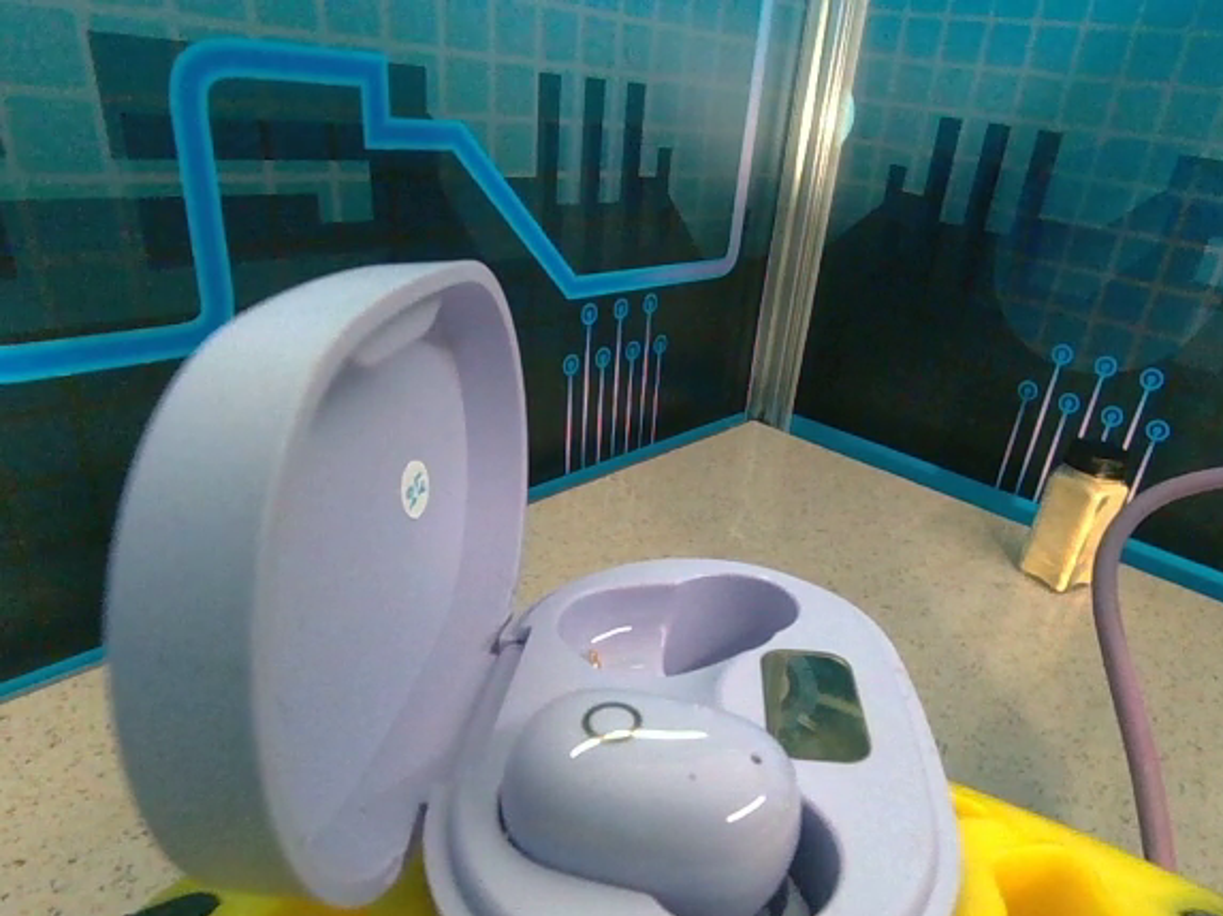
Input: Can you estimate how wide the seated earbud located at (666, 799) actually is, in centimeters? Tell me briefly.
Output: Roughly 1.3 cm.
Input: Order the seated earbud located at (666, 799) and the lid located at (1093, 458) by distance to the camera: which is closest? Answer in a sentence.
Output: The seated earbud sits closer.
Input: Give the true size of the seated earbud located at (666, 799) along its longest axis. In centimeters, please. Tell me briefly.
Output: 2.0 cm or so.
